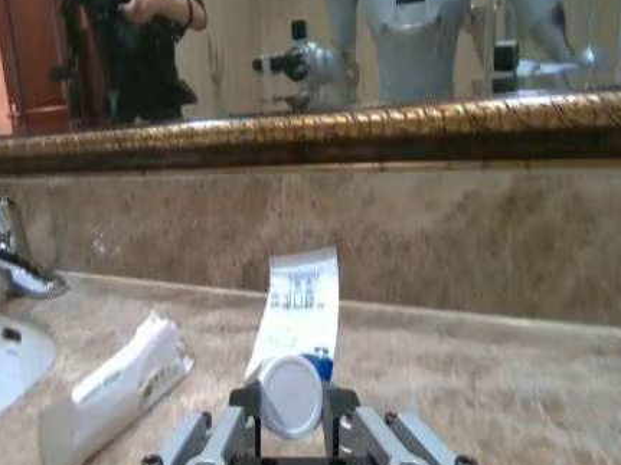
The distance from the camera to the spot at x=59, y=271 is 75.6 centimetres.
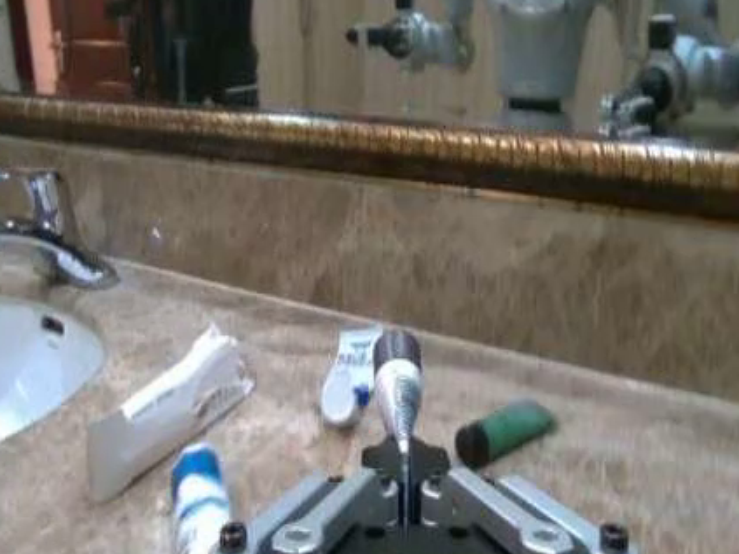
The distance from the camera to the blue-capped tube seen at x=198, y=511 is 36.0 centimetres.
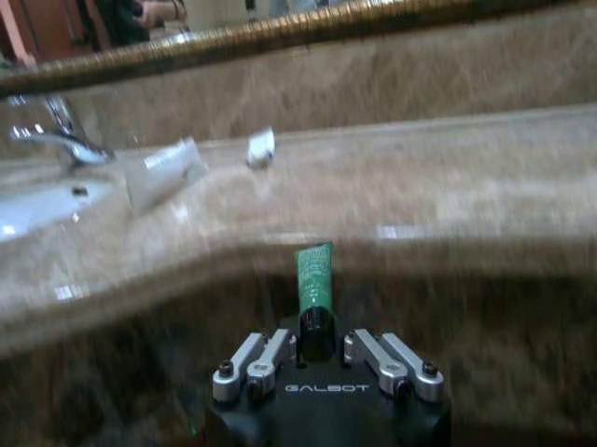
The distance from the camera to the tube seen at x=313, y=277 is 22.8 centimetres.
